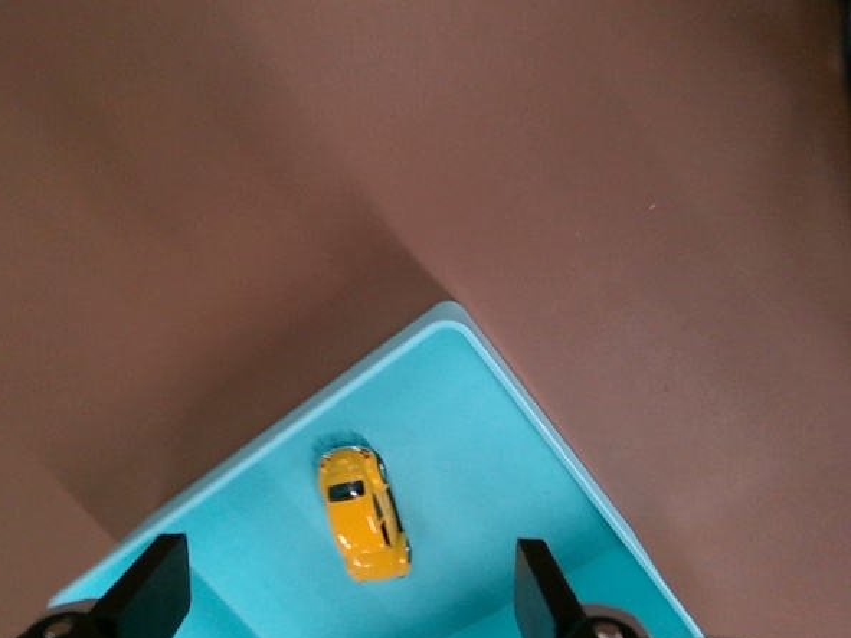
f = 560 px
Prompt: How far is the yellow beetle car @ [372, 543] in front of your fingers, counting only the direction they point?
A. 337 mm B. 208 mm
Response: B. 208 mm

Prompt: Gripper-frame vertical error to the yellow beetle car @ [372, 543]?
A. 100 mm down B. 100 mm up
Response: A. 100 mm down

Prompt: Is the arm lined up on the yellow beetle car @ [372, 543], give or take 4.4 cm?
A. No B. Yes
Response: A. No

